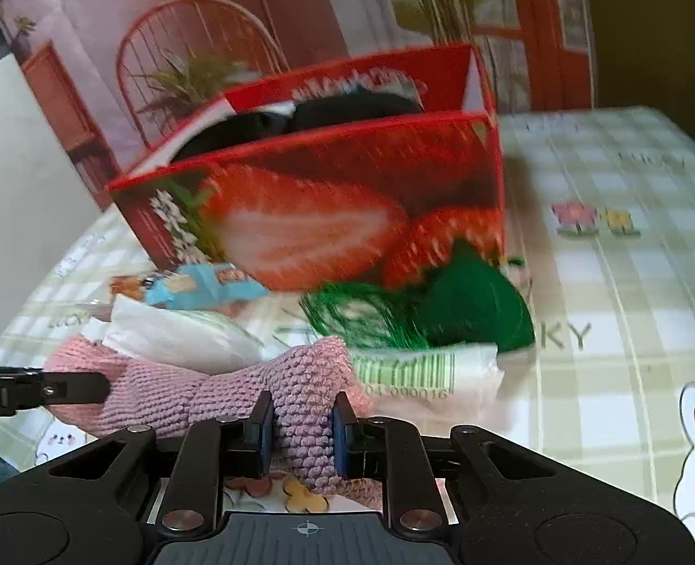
Does the photo show a red strawberry-printed box? (yes/no)

Yes

Pick the farther one: the green tasselled sachet seen at (474,302) or the point at (84,196). If something is missing from the image, reply 'not visible'.

The point at (84,196)

